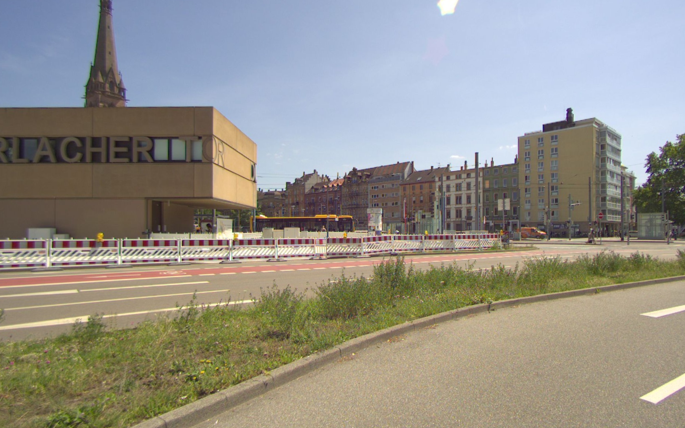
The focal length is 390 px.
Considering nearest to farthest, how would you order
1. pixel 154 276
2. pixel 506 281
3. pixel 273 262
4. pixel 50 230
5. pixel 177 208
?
pixel 506 281 → pixel 154 276 → pixel 273 262 → pixel 50 230 → pixel 177 208

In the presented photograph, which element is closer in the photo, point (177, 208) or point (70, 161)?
point (70, 161)

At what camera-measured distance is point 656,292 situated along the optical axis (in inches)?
338

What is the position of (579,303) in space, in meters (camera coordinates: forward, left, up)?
(7.28, -4.54, -1.65)

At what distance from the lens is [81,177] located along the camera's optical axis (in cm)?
2082

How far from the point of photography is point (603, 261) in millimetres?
12850

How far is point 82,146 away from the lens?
68.4ft

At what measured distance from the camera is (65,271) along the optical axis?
1232 centimetres

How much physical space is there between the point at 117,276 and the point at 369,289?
8.44 m

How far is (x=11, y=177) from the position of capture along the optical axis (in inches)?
826

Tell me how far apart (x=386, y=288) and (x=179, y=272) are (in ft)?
26.0

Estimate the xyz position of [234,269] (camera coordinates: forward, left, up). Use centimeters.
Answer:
(1318, 364, -181)

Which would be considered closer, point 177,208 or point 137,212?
point 137,212

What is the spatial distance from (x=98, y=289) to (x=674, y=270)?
51.7ft

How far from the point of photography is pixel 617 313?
650cm

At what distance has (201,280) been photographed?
1079 centimetres

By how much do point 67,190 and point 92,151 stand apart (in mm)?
2344

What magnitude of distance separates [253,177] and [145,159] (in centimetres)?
937

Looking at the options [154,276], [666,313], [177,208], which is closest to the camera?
[666,313]

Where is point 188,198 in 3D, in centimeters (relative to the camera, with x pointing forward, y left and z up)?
(2186, 861, 81)

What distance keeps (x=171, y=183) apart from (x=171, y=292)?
13.3 metres

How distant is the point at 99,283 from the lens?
999 cm
